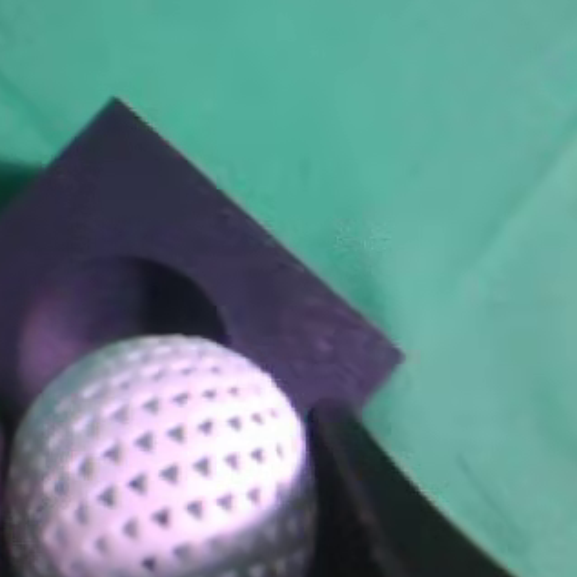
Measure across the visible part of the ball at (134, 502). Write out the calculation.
Actual size ≈ 3.4 cm
Edges: (8, 502), (313, 502)
Apparent size = 313 − 8 = 305 px
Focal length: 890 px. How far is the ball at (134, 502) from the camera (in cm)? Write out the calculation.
Distance from the camera = focal length × actual size / apparent size = 890 × 3.4 / 305 = 9.9 cm
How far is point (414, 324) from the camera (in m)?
0.267
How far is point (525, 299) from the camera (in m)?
0.267
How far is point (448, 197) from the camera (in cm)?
27.5
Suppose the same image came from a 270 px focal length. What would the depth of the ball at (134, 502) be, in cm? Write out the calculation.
Distance from the camera = focal length × actual size / apparent size = 270 × 3.4 / 305 = 3.0 cm
